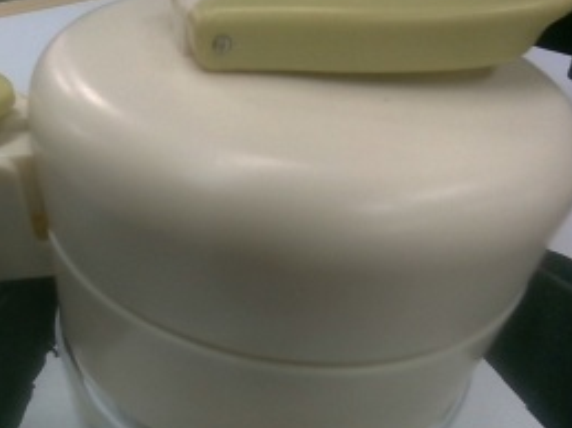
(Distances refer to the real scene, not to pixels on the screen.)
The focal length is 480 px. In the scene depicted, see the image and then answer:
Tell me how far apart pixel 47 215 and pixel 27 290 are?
0.061ft

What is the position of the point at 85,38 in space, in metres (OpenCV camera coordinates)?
(-0.026, -0.023, 0.060)

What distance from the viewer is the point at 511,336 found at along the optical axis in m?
0.09

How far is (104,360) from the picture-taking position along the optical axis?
5.9cm

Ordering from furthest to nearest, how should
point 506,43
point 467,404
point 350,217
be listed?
point 467,404 → point 506,43 → point 350,217

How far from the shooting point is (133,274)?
0.159 ft

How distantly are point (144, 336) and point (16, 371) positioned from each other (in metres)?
0.03

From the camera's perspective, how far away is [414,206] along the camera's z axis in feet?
0.15

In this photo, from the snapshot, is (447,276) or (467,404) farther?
(467,404)

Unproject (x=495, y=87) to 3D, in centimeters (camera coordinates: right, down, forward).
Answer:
(2.5, -1.5, 6.2)

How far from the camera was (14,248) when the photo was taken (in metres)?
0.06

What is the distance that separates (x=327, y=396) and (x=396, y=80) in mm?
38

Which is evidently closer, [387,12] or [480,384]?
[387,12]

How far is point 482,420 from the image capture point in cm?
16.6

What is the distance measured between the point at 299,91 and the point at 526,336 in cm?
5.8

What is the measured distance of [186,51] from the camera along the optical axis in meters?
0.06

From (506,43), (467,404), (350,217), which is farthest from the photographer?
(467,404)

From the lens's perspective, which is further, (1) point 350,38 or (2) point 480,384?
(2) point 480,384

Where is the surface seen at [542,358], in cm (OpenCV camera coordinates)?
(3.9, 2.3, 8.0)

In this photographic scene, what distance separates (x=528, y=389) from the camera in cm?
8.2

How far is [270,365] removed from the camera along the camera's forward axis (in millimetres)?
52
